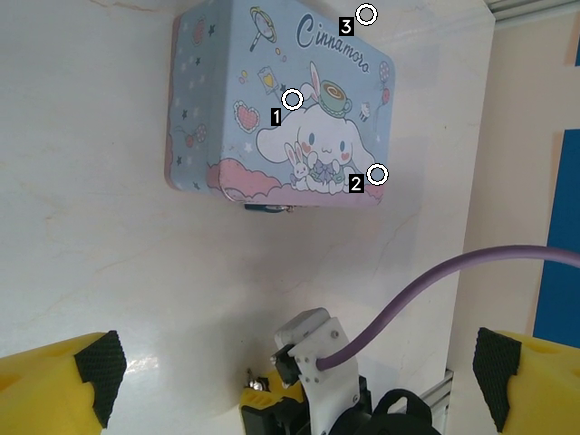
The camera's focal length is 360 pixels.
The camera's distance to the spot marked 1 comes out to 230 mm.
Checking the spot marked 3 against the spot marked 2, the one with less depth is the spot marked 2.
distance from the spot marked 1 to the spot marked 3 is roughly 237 mm
